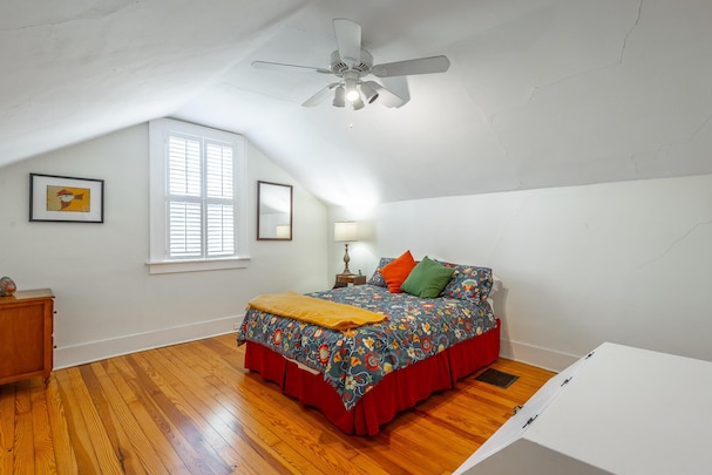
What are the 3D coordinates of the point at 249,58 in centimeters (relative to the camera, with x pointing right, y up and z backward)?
(-82, 138, -255)

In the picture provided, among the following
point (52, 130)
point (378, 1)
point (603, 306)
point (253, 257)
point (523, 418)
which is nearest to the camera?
point (523, 418)

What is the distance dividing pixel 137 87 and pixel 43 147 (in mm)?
1300

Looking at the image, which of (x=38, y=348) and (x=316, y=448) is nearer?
(x=316, y=448)

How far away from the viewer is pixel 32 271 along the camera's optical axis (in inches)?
119

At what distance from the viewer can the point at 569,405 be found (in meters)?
1.14

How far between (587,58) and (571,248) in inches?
62.7

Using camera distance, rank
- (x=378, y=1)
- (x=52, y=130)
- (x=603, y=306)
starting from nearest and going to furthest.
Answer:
(x=378, y=1), (x=52, y=130), (x=603, y=306)

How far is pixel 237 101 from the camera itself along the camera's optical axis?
3380mm

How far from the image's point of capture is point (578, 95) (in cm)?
229

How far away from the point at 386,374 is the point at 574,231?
7.01 ft

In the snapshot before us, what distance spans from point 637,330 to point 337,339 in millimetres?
2401

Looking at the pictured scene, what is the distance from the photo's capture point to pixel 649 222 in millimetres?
2609

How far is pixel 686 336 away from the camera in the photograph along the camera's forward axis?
248 centimetres

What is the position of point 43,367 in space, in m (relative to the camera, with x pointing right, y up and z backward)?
(-2.47, -1.03, -2.65)

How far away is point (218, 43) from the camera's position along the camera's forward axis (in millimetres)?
1927

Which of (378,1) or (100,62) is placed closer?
(100,62)

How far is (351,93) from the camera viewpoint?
7.13ft

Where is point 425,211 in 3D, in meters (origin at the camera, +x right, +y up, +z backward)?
(0.83, 0.31, -4.05)

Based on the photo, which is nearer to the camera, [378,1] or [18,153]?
[378,1]

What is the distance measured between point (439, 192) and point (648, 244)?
1.88 meters

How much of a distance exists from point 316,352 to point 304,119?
2.52m

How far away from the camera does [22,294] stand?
8.98 ft
